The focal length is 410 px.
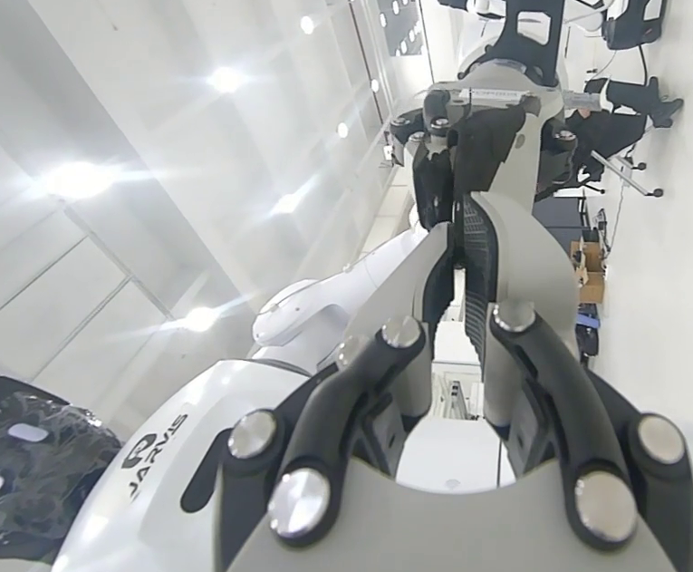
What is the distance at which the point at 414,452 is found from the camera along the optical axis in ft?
1.355

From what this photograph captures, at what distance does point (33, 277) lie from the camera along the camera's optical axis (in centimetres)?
432.3

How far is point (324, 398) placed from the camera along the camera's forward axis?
82 mm

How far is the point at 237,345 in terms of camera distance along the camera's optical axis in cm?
593.6

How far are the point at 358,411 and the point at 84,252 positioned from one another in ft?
16.610

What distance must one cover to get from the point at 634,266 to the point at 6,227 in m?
5.226

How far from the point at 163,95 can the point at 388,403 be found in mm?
5410

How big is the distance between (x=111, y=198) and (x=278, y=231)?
6.468 feet

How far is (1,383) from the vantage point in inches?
25.27

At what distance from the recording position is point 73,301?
15.035 ft

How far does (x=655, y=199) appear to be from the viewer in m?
2.378

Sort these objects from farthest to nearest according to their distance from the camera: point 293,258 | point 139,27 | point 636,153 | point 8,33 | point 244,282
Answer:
point 293,258 > point 244,282 > point 139,27 > point 8,33 > point 636,153

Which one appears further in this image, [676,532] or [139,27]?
[139,27]

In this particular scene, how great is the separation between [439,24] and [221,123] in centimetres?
412.1

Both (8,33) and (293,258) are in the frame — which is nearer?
(8,33)

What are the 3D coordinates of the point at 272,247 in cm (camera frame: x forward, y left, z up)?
(606.9, 95.3, 59.2)

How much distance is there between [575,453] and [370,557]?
0.111 ft

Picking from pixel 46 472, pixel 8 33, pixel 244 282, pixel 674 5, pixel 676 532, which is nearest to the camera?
pixel 676 532

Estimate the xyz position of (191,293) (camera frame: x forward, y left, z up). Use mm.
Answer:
(5418, 1684, -12)

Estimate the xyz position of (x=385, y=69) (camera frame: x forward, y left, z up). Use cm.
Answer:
(720.5, -69.3, 411.5)

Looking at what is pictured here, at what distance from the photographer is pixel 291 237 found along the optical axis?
631.8 centimetres

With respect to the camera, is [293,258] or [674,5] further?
[293,258]

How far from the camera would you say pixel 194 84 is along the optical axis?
4919mm
